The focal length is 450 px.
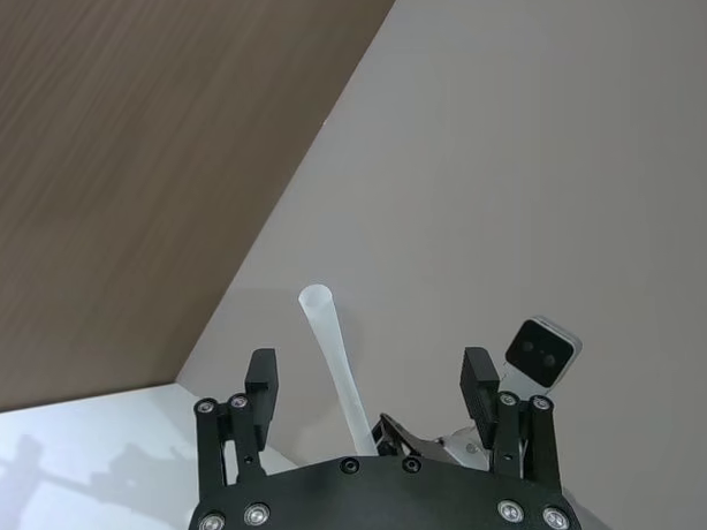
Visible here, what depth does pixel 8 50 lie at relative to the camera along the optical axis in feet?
1.021

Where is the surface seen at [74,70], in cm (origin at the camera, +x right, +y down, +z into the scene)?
(-22.3, -15.5, 35.9)

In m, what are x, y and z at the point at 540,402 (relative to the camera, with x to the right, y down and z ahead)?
(0.064, 0.047, 0.153)

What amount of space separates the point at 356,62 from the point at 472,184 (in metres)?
0.302

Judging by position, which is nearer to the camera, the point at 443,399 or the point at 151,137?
the point at 151,137

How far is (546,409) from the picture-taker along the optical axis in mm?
150

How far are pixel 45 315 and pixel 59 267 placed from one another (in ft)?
0.184

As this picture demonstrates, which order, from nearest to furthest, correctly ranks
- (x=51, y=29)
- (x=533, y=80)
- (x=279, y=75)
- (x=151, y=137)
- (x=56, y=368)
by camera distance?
(x=51, y=29) < (x=151, y=137) < (x=56, y=368) < (x=279, y=75) < (x=533, y=80)

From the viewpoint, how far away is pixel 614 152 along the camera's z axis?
0.651 m

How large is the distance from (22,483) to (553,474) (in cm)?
45.6

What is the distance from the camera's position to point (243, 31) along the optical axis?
0.503 meters

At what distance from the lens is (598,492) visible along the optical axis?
2.092 feet

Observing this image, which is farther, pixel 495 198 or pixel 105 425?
pixel 495 198

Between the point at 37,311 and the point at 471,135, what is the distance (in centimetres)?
61.7

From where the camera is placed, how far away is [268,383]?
0.166 meters

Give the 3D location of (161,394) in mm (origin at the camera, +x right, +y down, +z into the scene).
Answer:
(-309, 209, 724)

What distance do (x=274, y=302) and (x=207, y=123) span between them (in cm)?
34.2

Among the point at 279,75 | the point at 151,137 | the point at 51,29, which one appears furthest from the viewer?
the point at 279,75

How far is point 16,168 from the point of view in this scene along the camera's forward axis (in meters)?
0.358

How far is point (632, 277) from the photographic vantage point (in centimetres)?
64.0

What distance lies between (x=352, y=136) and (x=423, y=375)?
407 mm

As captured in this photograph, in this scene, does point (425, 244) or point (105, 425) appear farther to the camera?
point (425, 244)

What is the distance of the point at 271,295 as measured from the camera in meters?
0.786
